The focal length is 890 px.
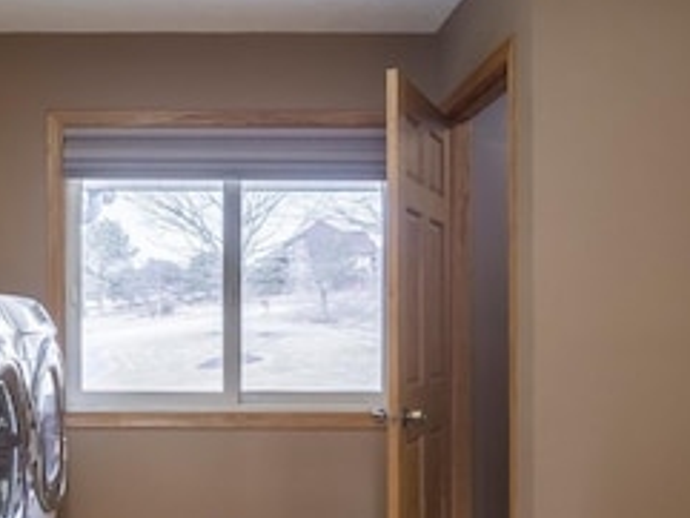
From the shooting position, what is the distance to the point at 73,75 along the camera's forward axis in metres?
3.53

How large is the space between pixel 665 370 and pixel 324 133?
164 centimetres

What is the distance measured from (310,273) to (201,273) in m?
0.46

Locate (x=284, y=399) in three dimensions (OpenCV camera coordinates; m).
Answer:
(-0.26, 0.59, 3.77)

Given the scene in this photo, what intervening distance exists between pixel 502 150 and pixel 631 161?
1207 millimetres

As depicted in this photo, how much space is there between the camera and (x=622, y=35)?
111 inches

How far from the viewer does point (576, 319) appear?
8.98 feet

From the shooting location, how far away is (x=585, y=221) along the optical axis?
2764 mm

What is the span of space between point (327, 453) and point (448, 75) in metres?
1.55

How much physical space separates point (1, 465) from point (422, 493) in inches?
61.3

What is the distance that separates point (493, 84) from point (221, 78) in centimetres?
109

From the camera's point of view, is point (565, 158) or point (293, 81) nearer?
point (565, 158)

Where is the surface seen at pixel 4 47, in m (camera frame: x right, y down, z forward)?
(-1.37, -0.86, 3.48)

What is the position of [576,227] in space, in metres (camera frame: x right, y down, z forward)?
(0.63, -0.08, 2.76)

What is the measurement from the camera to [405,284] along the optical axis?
9.68 feet

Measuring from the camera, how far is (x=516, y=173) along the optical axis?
289 cm

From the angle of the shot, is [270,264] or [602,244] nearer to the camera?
[602,244]

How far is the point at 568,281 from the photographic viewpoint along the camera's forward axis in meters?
2.74

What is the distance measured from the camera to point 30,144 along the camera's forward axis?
11.4ft

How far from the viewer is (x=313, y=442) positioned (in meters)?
3.64

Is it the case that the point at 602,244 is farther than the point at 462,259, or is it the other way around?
the point at 462,259
